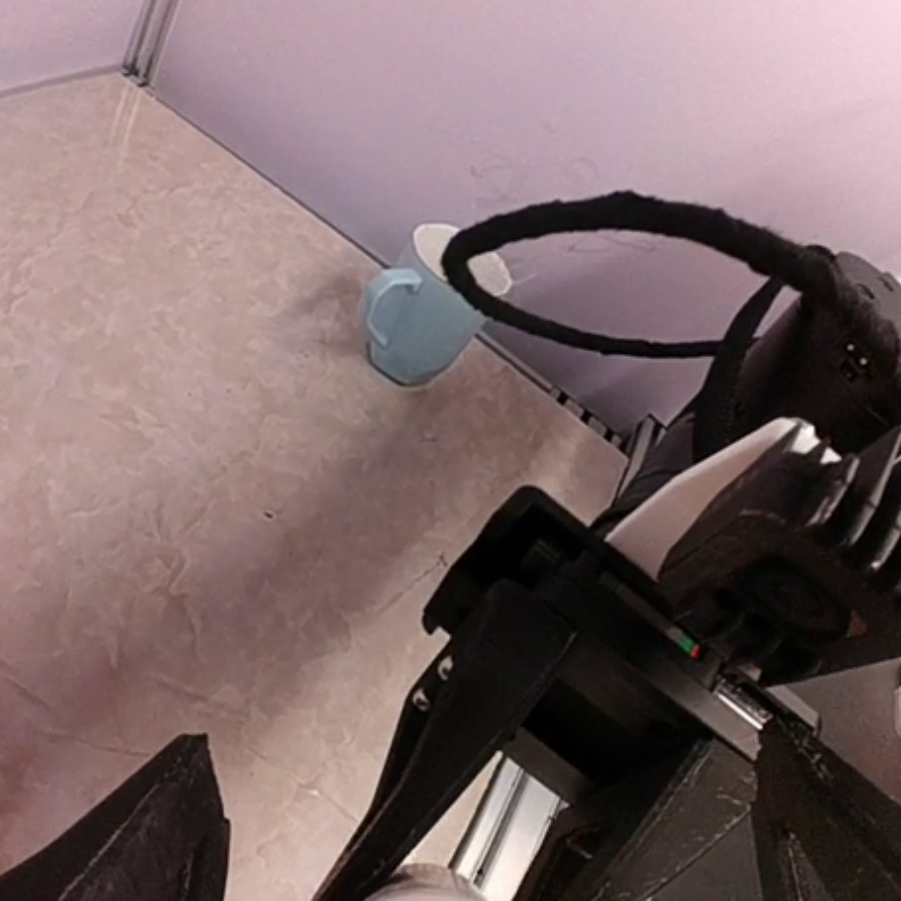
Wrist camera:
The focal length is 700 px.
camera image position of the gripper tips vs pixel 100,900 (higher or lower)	higher
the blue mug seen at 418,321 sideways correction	4.3 centimetres to the left
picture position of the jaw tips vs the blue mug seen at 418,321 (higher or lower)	lower
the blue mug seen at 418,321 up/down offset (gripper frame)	6.5 centimetres down
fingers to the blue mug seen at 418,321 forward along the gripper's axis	42.1 centimetres
